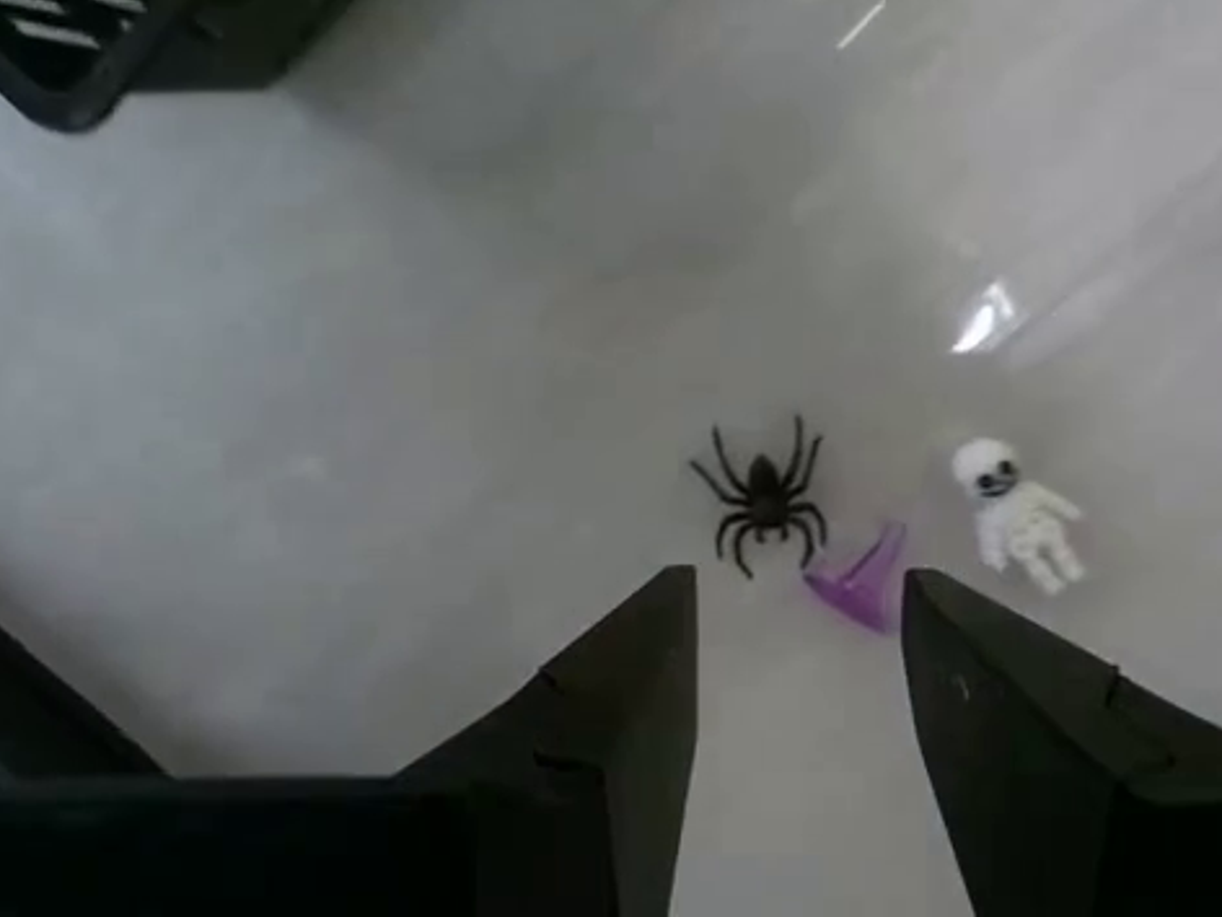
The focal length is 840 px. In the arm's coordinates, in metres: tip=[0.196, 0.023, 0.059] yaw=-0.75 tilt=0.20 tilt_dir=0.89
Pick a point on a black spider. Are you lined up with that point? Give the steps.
Black spider: pixel (762, 493)
Going straight down, the gripper lands at: (780, 500)
Error right in the image ≈ -0.004 m
Error up in the image ≈ 0.002 m
Image right, in the arm's axes = (cos(yaw), sin(yaw)) = (cos(-0.75), sin(-0.75)) = (0.732, -0.682)
Image up, in the arm's axes = (-sin(yaw), cos(yaw)) = (0.682, 0.732)
Move = error right * image right + error up * image up = -0.004 * (0.732, -0.682) + 0.002 * (0.682, 0.732) = (-0.002, 0.004) m
New position = tip + move = (0.196, 0.023) + (-0.002, 0.004) = (0.194, 0.027) m
Distance to move = sqrt((-0.002)^2 + 0.004^2) = 0.004 m
Lined up (within 0.02 m)? 0.004 < 0.02, so yes
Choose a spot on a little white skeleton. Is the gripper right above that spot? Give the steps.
Little white skeleton: pixel (1016, 511)
Going straight down, the gripper lands at: (780, 500)
Error right in the image ≈ 0.047 m
Error up in the image ≈ 0.000 m
Image right, in the arm's axes = (cos(yaw), sin(yaw)) = (cos(-0.75), sin(-0.75)) = (0.732, -0.682)
Image up, in the arm's axes = (-sin(yaw), cos(yaw)) = (0.682, 0.732)
Move = error right * image right + error up * image up = 0.047 * (0.732, -0.682) + 0.000 * (0.682, 0.732) = (0.034, -0.032) m
New position = tip + move = (0.196, 0.023) + (0.034, -0.032) = (0.230, -0.009) m
Distance to move = sqrt(0.034^2 + (-0.032)^2) = 0.047 m
Lined up (within 0.02 m)? 0.047 >= 0.02, so no
